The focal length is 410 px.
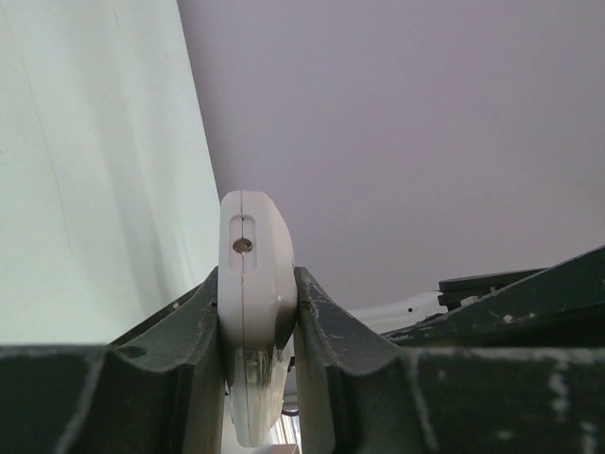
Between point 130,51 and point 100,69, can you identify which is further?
point 130,51

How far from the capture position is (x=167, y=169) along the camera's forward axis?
0.60 meters

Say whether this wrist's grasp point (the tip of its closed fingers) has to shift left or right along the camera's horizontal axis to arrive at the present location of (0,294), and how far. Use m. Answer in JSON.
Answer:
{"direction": "left", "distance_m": 0.213}

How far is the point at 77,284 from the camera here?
1.207ft

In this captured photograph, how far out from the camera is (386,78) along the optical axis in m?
0.74

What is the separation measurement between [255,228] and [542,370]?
85mm

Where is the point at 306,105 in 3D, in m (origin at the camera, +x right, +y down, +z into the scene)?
(0.006, -0.228, 0.766)

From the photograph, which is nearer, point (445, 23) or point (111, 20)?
point (111, 20)

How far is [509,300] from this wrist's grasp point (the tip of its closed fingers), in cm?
10.6

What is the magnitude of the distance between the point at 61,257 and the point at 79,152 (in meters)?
0.12

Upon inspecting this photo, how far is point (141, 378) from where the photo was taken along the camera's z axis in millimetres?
41

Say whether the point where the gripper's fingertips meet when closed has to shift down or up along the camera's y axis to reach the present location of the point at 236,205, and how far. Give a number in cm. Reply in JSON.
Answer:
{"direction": "up", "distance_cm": 2.5}

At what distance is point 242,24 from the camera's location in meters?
0.76

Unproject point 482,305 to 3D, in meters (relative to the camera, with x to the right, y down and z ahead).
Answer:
(0.077, 0.034, 0.181)

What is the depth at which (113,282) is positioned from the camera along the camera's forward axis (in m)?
0.42

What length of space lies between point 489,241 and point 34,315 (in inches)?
28.36

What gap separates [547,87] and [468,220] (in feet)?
0.84

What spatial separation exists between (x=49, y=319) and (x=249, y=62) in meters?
0.60

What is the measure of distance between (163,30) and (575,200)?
765 mm

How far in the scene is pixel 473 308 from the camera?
7.13 inches

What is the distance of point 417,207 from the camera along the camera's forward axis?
773mm

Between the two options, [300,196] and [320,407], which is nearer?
[320,407]

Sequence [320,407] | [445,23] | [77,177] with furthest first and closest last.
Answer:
[445,23] > [77,177] > [320,407]

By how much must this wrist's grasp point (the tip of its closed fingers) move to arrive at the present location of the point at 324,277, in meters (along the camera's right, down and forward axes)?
(0.056, 0.081, 0.665)

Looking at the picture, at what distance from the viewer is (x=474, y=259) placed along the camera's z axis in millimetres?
775

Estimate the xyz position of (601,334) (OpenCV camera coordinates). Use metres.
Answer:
(0.120, 0.043, 0.173)

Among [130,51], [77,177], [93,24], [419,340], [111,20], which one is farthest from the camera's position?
[130,51]
